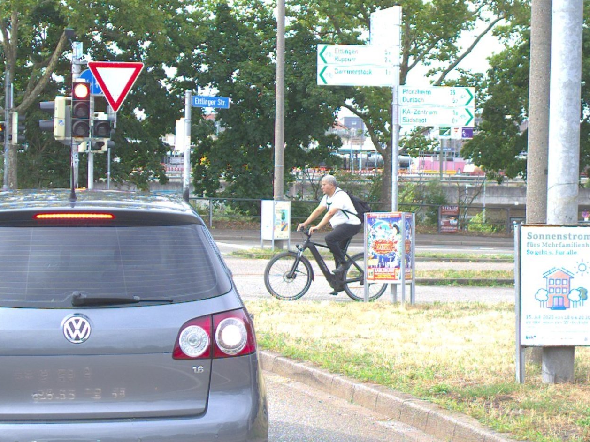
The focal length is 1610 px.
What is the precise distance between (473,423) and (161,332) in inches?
149

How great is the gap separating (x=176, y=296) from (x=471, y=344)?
24.1 ft

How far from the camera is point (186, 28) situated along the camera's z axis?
4606cm

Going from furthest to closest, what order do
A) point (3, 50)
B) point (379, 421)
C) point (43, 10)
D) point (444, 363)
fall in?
point (3, 50)
point (43, 10)
point (444, 363)
point (379, 421)

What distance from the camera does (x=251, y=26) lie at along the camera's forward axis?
48.7 meters

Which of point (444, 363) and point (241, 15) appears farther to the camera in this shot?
point (241, 15)

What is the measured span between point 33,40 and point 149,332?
40645mm

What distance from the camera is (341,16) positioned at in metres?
52.6

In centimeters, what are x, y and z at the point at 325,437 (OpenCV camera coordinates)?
(19, 137, 1024)

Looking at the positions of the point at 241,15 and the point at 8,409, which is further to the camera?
the point at 241,15

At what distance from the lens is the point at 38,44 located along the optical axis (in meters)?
47.2

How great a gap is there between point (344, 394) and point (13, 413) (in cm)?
592

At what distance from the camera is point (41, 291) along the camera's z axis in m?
8.08

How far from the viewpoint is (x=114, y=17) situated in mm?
47708

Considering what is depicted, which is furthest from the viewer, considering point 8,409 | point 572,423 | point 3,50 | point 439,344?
point 3,50

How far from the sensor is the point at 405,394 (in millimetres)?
11296

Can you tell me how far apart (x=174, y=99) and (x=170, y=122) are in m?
2.68

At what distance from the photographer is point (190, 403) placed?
21.9 feet

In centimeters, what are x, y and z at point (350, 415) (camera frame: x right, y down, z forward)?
(39, 136, 1128)

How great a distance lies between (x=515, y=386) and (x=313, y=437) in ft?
6.34

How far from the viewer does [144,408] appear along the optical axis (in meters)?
6.64

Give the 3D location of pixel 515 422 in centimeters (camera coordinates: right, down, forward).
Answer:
(134, 122, 980)

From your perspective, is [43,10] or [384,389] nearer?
[384,389]
